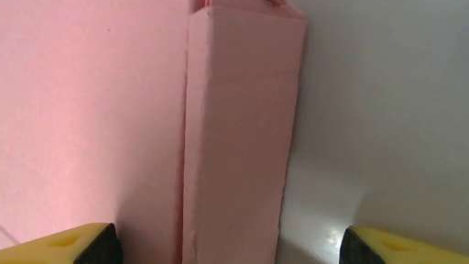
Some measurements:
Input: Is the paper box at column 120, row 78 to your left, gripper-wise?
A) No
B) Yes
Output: B)
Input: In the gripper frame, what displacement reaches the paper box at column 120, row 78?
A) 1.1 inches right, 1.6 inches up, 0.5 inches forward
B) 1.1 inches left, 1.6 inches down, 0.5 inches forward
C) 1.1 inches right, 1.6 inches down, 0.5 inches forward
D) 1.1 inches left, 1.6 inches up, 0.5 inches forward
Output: D)
